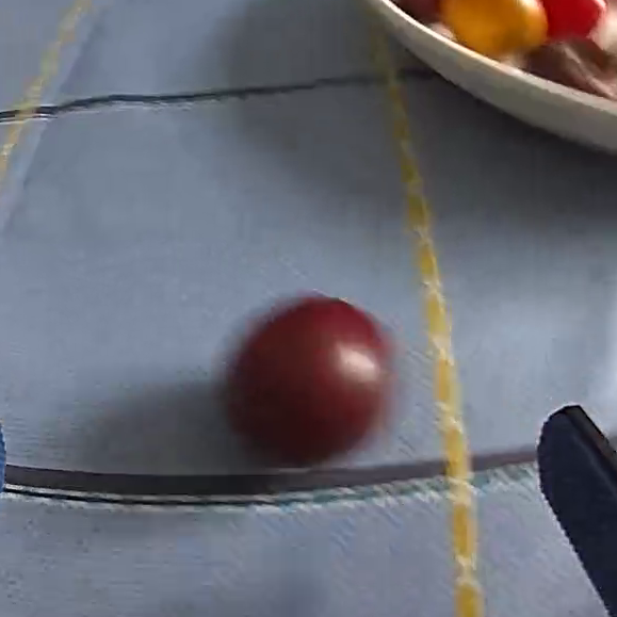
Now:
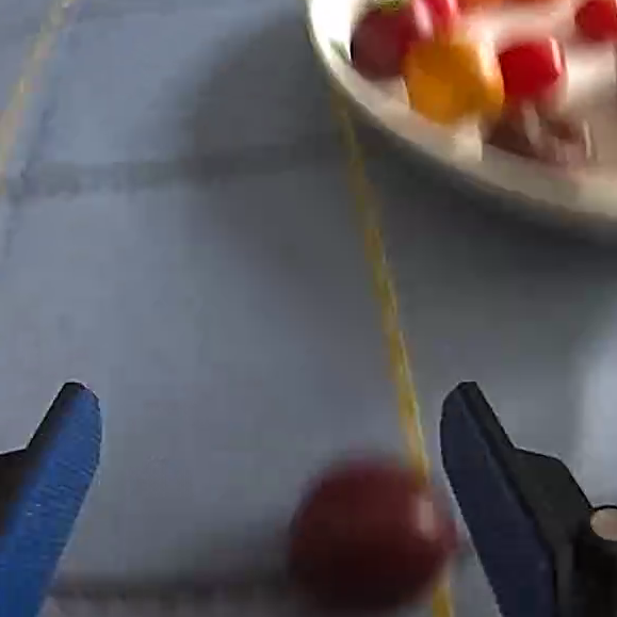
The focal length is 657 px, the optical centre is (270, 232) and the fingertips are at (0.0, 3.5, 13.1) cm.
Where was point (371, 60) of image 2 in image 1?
out of view
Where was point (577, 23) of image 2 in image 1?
out of view
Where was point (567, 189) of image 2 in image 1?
[606, 112]
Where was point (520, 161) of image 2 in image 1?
[559, 87]
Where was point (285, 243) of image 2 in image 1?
[320, 160]
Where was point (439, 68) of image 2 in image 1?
[482, 5]
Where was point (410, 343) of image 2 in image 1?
[441, 254]
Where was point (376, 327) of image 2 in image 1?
[408, 239]
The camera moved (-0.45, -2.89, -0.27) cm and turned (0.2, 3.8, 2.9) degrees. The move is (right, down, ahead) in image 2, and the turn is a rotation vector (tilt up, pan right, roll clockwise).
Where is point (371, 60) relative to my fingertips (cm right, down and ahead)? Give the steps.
Match in image 1: out of view, so can't triangulate
Depth by eye ≈ 26.2 cm
Right of the camera ≈ 4.2 cm
Down from the camera ≈ -7.1 cm
From the fingertips = (right, down, depth) - fingertips = (4.2, -7.1, 26.2) - (0.0, 3.5, 13.1) = (4.2, -10.6, 13.1) cm
If I closed now, would that point be between the fingertips? no
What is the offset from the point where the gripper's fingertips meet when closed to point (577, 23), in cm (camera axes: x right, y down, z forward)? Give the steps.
Match in image 1: out of view, so can't triangulate
Depth by eye ≈ 29.2 cm
Right of the camera ≈ 15.4 cm
Down from the camera ≈ -10.5 cm
From the fingertips = (right, down, depth) - fingertips = (15.4, -10.5, 29.2) - (0.0, 3.5, 13.1) = (15.4, -14.0, 16.1) cm
If I closed now, would that point be between the fingertips? no
